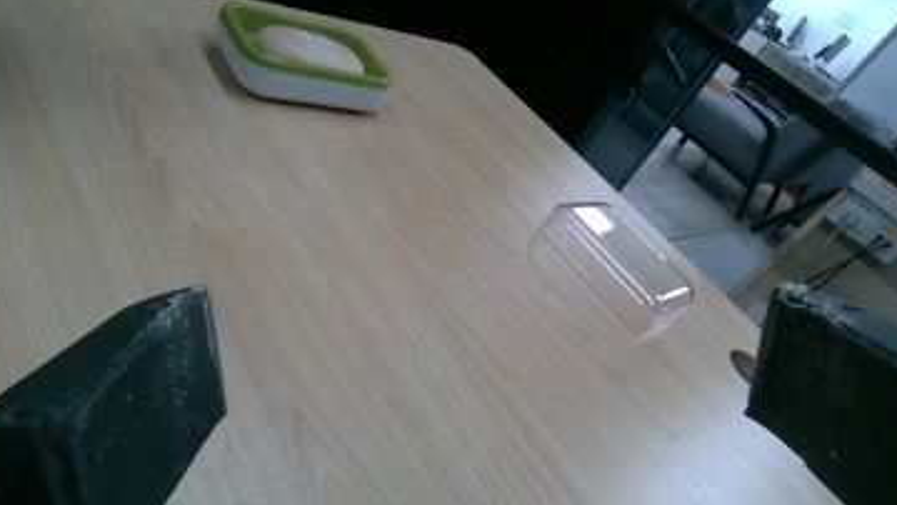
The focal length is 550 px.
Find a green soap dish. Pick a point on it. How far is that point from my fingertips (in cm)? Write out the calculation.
Where the fingertips would meet: pixel (499, 318), depth ≈ 11.2 cm
Green soap dish: pixel (293, 81), depth ≈ 41.3 cm
Ahead = object depth - fingertip depth = 41.3 - 11.2 = 30.1 cm
Right of the fingertips ≈ -13.3 cm
Down from the fingertips ≈ -16.3 cm
Straight-line distance = sqrt(ahead^2 + right^2 + down^2) = sqrt(30.1^2 + (-13.3)^2 + (-16.3)^2) = 36.7 cm
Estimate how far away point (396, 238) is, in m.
0.368
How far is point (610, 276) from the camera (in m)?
0.423
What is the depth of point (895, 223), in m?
1.267
